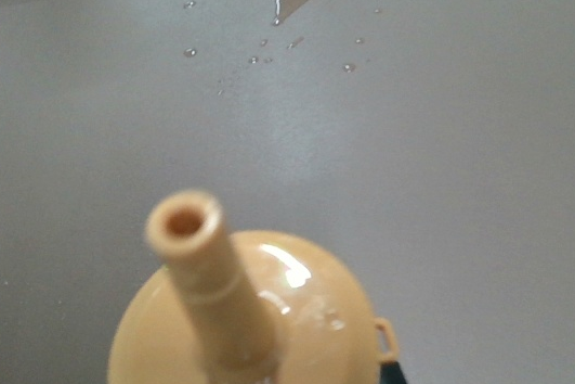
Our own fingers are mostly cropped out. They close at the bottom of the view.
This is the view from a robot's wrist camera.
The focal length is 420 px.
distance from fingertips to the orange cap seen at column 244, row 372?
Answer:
From the fingertips, the distance to the orange cap seen at column 244, row 372 comes to 7.4 cm.
